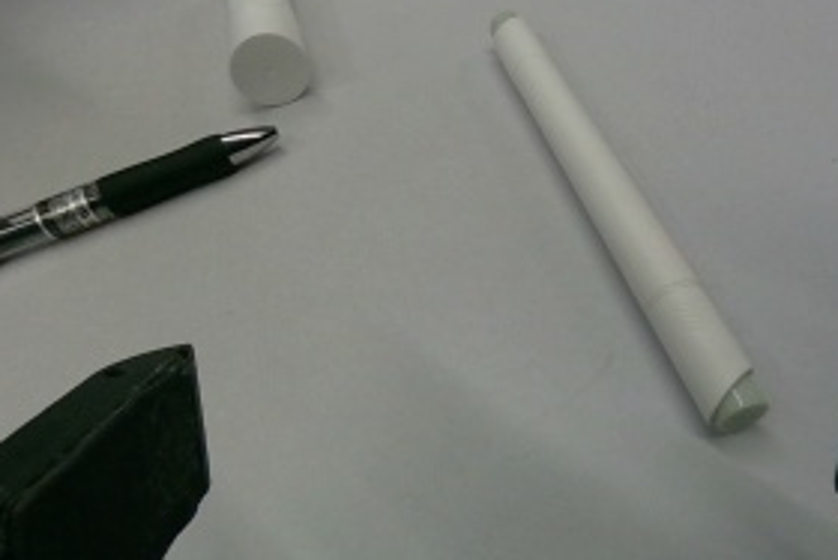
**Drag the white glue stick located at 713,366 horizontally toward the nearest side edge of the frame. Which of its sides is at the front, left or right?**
right

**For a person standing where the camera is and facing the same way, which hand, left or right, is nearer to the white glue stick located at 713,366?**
right

